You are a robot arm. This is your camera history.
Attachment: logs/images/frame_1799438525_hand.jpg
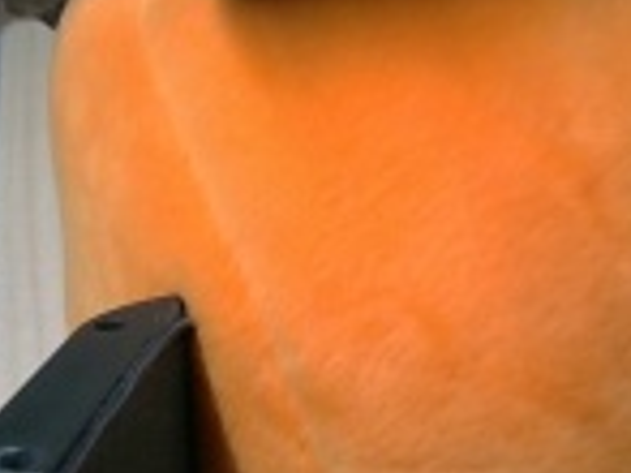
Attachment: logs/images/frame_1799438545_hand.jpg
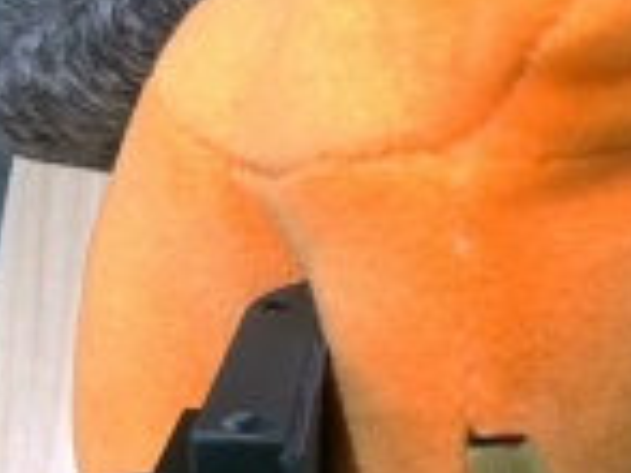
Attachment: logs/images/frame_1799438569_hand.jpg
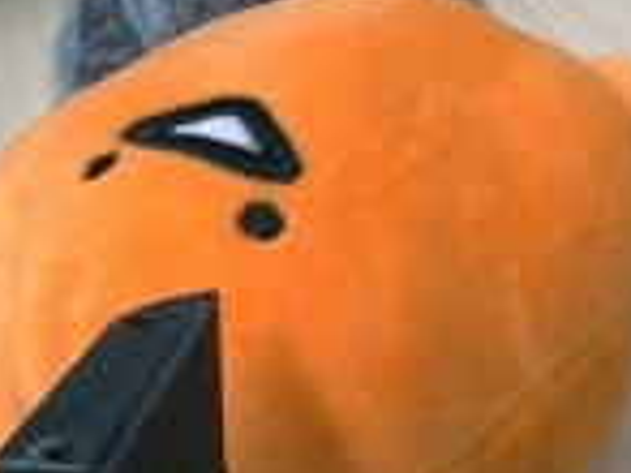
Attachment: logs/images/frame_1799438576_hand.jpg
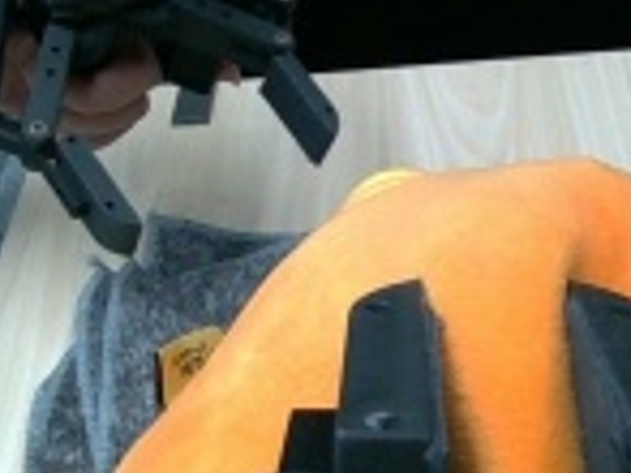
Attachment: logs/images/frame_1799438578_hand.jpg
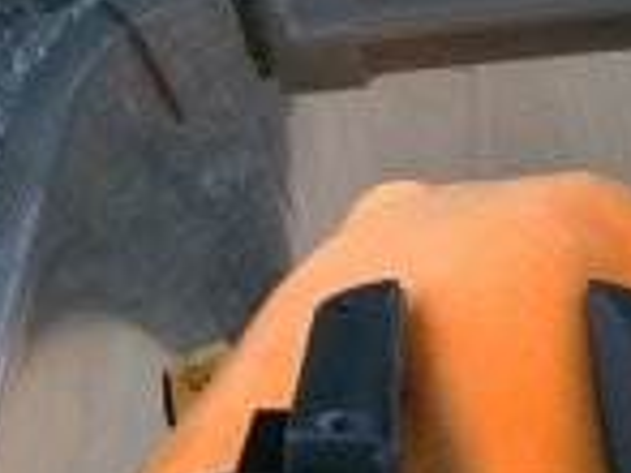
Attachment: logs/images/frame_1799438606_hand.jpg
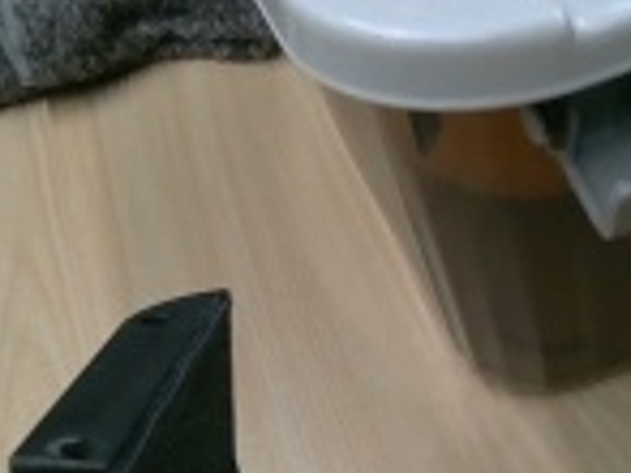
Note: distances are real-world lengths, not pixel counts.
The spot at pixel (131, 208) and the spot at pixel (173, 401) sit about 27.3 cm from each other.
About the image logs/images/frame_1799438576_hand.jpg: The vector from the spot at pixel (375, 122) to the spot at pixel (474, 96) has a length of 5.8 cm.
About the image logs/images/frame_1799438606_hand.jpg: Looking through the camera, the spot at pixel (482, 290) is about 22.0 cm away.
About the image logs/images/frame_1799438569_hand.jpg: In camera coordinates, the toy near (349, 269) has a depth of 12.9 cm.
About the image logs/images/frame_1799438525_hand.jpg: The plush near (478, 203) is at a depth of 8.6 cm.
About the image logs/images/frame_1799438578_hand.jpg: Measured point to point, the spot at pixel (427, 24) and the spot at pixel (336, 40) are 1.7 cm apart.
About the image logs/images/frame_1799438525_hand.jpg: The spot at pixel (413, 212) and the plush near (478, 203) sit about 0.6 cm from each other.
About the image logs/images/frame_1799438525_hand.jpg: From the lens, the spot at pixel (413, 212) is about 8.6 cm away.
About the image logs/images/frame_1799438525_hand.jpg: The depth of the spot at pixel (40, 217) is 25.4 cm.
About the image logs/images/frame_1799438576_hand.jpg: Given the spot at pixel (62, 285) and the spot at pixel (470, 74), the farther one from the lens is the spot at pixel (470, 74).
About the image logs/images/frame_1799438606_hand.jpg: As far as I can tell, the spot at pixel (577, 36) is 14.1 cm from the camera.
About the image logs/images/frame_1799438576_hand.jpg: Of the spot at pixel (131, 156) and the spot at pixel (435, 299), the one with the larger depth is the spot at pixel (131, 156).
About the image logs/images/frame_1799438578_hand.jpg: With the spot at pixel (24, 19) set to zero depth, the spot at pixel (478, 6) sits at -19.2 cm.
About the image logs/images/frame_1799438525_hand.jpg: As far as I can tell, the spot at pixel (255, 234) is 8.8 cm from the camera.
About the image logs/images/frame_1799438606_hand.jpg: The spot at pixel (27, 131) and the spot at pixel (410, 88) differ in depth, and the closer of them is the spot at pixel (410, 88).
